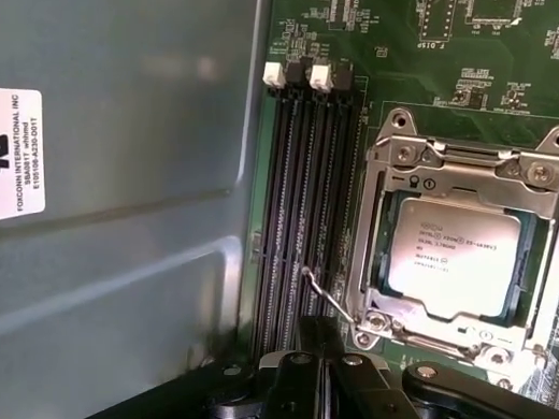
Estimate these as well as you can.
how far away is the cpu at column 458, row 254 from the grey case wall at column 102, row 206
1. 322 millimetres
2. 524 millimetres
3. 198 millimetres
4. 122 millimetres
4.

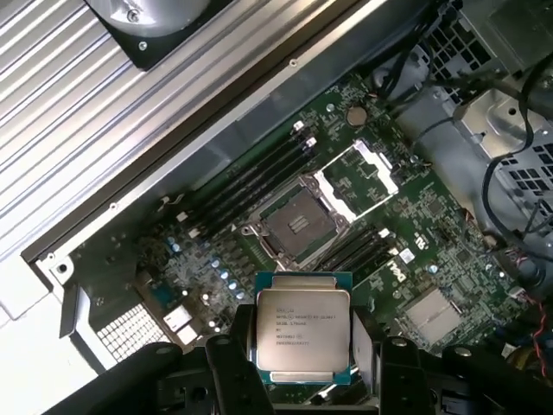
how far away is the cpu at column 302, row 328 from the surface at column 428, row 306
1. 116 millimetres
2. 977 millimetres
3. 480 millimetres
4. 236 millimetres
4.

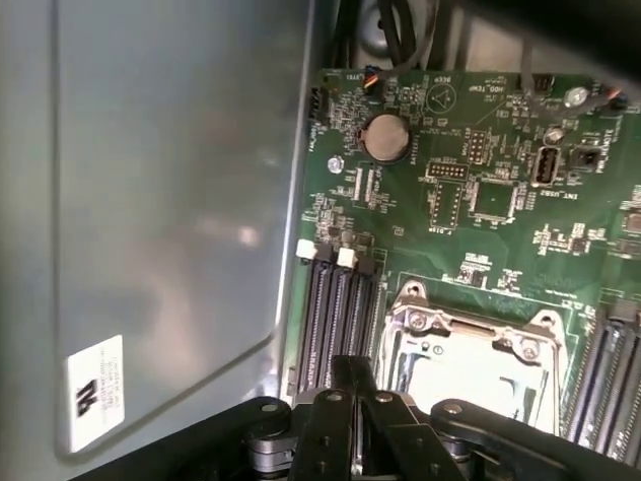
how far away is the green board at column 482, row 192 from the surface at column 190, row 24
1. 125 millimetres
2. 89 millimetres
1.

